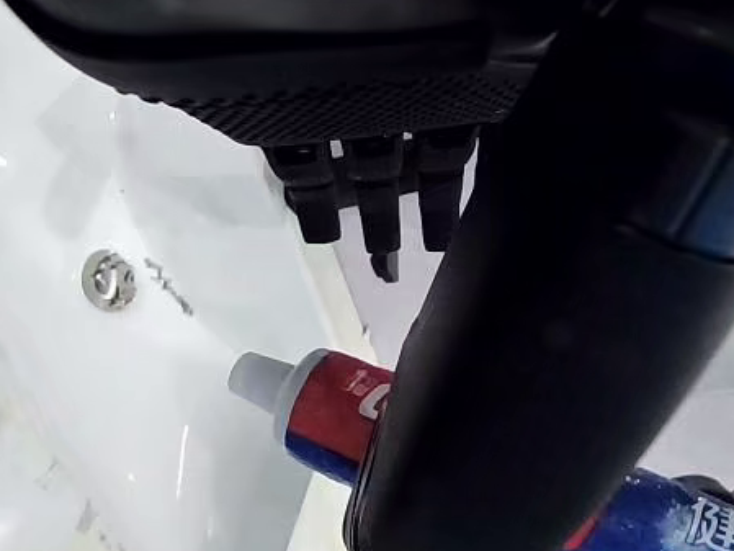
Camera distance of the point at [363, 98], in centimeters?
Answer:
About 7.3 cm.
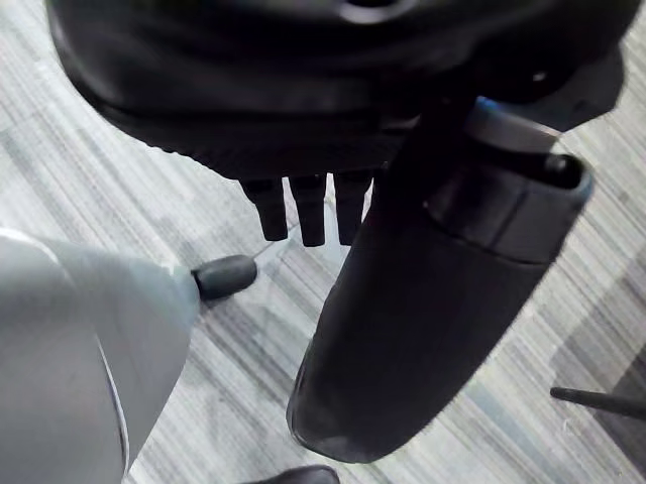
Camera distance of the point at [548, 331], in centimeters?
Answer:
About 67.0 cm.
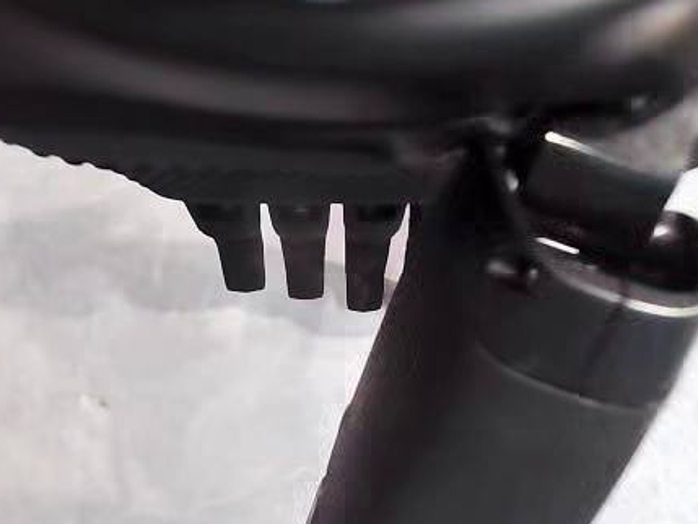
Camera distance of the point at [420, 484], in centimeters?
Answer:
About 6.1 cm.
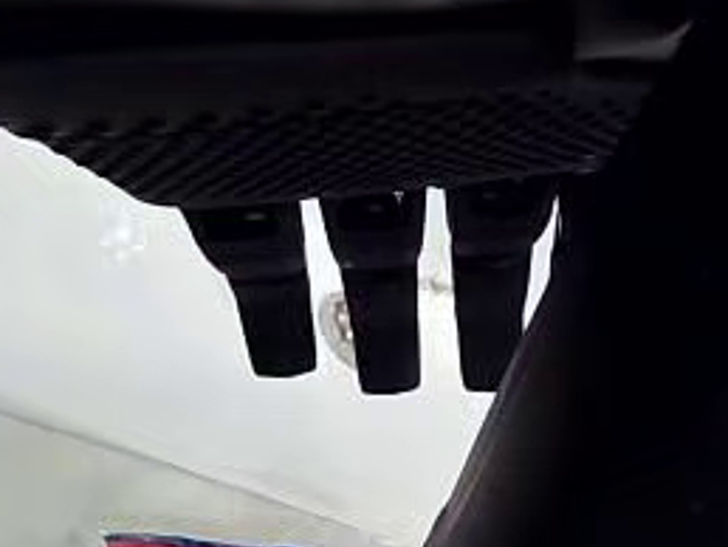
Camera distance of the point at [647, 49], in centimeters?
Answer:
About 5.8 cm.
